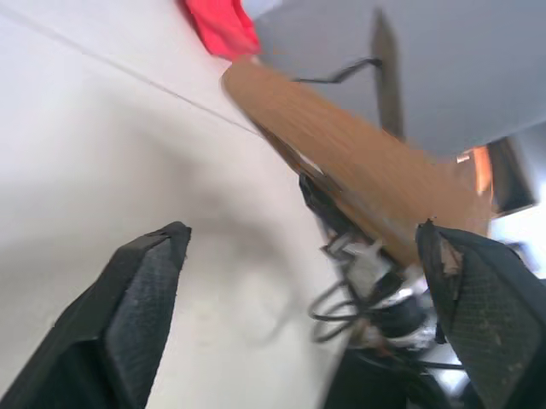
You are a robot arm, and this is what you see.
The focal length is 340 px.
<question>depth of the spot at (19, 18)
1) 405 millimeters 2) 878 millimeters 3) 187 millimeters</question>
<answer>3) 187 millimeters</answer>
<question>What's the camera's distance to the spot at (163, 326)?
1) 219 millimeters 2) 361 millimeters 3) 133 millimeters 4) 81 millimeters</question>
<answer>4) 81 millimeters</answer>
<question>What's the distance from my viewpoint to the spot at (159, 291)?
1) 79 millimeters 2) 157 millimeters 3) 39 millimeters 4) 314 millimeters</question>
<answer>1) 79 millimeters</answer>
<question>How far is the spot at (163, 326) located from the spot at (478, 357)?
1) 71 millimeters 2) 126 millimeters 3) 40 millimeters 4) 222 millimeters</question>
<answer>1) 71 millimeters</answer>
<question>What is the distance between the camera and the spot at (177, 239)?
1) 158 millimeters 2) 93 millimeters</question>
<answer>2) 93 millimeters</answer>
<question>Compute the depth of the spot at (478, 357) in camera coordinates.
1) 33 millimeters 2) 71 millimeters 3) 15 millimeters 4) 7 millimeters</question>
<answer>2) 71 millimeters</answer>
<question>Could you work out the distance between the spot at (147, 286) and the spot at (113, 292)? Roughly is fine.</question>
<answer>9 millimeters</answer>
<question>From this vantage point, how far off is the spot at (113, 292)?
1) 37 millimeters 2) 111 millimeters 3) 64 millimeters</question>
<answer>3) 64 millimeters</answer>
